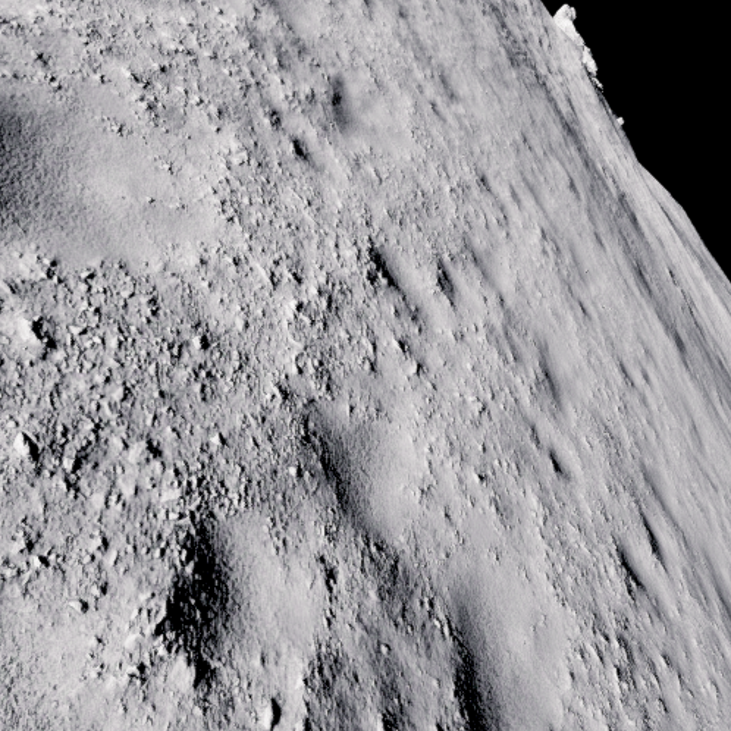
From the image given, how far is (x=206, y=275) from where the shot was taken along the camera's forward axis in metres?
3.06

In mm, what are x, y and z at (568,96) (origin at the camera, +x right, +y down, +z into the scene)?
(8931, -11876, 21779)

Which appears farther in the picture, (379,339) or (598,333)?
(598,333)

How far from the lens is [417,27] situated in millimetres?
9136

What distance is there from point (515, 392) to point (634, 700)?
2917mm

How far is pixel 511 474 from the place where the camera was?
438cm

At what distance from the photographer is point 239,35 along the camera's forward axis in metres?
4.79

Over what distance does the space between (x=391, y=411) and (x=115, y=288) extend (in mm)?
2076

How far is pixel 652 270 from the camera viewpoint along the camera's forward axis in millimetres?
14979

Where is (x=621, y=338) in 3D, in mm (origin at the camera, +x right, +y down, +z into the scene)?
(4801, -494, 9127)

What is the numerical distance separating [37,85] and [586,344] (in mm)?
7397

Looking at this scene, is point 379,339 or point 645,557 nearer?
point 379,339

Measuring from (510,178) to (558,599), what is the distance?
23.9 feet

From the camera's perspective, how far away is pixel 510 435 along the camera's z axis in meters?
4.71

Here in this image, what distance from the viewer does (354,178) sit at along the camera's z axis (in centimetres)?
500

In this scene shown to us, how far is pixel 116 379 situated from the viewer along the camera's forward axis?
2303 millimetres

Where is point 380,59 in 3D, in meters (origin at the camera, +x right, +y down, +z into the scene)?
(0.21, -4.51, 7.15)

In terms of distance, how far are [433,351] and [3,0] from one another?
3967 mm

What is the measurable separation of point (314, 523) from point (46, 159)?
261 centimetres

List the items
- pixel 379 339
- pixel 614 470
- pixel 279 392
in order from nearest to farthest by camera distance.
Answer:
pixel 279 392, pixel 379 339, pixel 614 470

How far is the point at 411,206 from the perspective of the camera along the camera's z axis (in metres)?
5.64

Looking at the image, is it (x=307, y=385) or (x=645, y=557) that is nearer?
(x=307, y=385)

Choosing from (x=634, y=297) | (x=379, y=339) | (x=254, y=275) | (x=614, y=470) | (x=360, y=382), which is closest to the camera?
(x=254, y=275)
